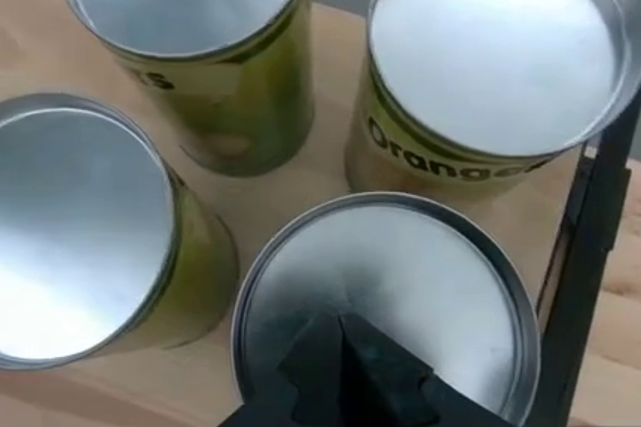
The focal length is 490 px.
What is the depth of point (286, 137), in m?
0.195
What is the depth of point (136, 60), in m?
0.131
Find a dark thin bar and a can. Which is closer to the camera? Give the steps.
Dark thin bar: at (607, 174), depth ≈ 23.3 cm
Can: at (66, 252), depth ≈ 11.6 cm
Compare the depths: 11.6 < 23.3
Closer to the camera: can
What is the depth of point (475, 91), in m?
0.118
